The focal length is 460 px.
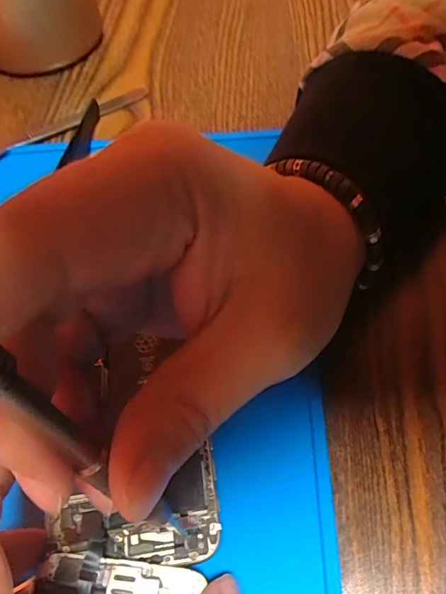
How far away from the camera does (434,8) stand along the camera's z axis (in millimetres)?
220

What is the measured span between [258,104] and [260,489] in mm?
244

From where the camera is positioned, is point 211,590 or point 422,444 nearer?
point 211,590

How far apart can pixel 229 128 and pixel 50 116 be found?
117mm

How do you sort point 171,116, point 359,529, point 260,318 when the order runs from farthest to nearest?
point 171,116, point 359,529, point 260,318

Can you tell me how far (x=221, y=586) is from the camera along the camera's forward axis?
14.3cm

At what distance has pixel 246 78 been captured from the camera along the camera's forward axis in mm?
337

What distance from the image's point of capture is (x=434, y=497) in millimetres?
166

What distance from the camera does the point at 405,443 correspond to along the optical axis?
180 mm

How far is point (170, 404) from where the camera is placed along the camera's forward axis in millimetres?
118

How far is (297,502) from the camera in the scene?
0.557ft

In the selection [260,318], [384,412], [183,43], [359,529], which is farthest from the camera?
[183,43]

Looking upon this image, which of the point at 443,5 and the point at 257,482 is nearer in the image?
the point at 257,482

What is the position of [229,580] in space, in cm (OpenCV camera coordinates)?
(0.2, 10.0, 14.7)

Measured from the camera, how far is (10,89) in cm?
35.6

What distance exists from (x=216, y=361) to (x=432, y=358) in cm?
12.6

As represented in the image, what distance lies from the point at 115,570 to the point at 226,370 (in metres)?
0.089

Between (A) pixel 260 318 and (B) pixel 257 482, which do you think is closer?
(A) pixel 260 318

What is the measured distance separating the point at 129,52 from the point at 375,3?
7.63 inches

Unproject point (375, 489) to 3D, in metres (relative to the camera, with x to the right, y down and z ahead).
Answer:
(0.061, 0.078, 0.171)

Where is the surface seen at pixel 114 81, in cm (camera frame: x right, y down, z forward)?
(-7.1, -14.0, 35.3)

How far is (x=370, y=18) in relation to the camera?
229 mm

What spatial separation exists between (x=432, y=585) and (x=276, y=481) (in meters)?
0.068
